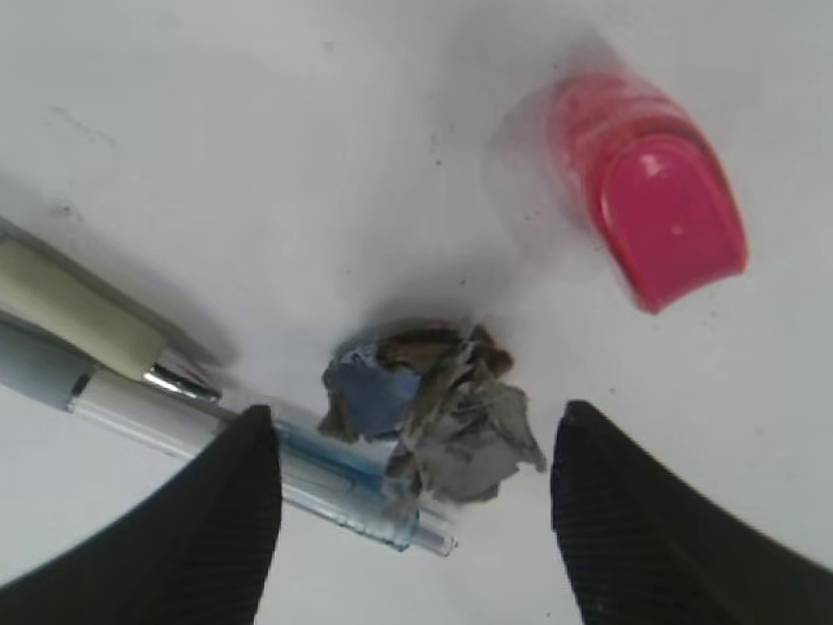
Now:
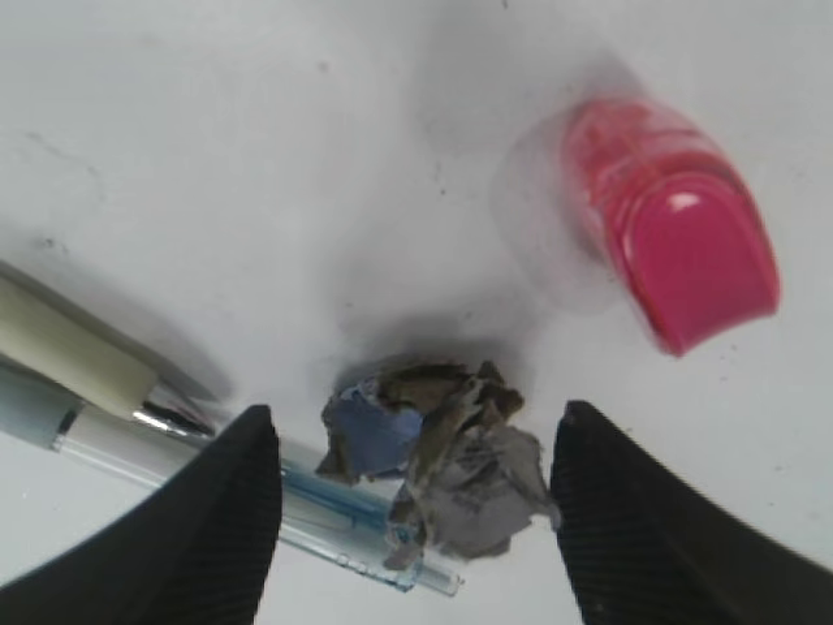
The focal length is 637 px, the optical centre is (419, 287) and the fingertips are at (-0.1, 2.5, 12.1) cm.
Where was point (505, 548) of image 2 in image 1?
[494, 493]
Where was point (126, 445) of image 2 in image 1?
[138, 407]
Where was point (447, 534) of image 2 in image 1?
[439, 481]
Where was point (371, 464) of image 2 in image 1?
[369, 424]
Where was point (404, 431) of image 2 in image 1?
[400, 395]
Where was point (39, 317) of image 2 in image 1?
[55, 281]
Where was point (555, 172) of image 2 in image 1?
[540, 141]
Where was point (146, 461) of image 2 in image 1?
[156, 422]
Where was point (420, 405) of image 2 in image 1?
[415, 365]
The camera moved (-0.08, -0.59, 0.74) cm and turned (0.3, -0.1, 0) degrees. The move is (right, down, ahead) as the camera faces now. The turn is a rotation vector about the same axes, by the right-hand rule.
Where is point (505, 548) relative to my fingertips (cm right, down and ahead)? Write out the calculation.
Match in image 1: (494, 493)
Lens distortion: small
Without the rotation = (494, 493) rotated by (-0.3, 0.1, 0) degrees = (495, 497)
Shift in y = 497 - 548 = -51 px
Pixels from centre = 497 - 287 = 210 px
Depth = (focal length · move down - pixels from centre · move ahead) / shift = (637 · (-0.59) - 210 · 0.74) / (-51) = (-375.83 - 155.4) / (-51) = -531.23 / (-51) = 10.4 cm
Right of the camera = (x - centre x) · depth / focal length = (505 - 419) · 10.4 / 637 = 1.4 cm
Down from the camera = (y - centre y) · depth / focal length = (548 - 287) · 10.4 / 637 = 4.3 cm
Offset = (right, down, depth) - fingertips = (1.4, 4.3, 10.4) - (-0.1, 2.5, 12.1) = (1.5, 1.8, -1.7) cm
Is that point where the fingertips would close? yes
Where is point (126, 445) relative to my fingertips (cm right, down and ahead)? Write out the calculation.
Match in image 1: (138, 407)
Lens distortion: small
Without the rotation = (138, 407) rotated by (-0.3, 0.1, 0) degrees = (139, 410)
Shift in y = 410 - 445 = -35 px
Pixels from centre = 410 - 287 = 123 px
Depth = (focal length · move down - pixels from centre · move ahead) / shift = (637 · (-0.59) - 123 · 0.74) / (-35) = (-375.83 - 91.02) / (-35) = -466.85 / (-35) = 13.3 cm
Right of the camera = (x - centre x) · depth / focal length = (126 - 419) · 13.3 / 637 = -6.1 cm
Down from the camera = (y - centre y) · depth / focal length = (445 - 287) · 13.3 / 637 = 3.3 cm
Offset = (right, down, depth) - fingertips = (-6.1, 3.3, 13.3) - (-0.1, 2.5, 12.1) = (-6.0, 0.8, 1.2) cm
Is that point where the fingertips would close? no
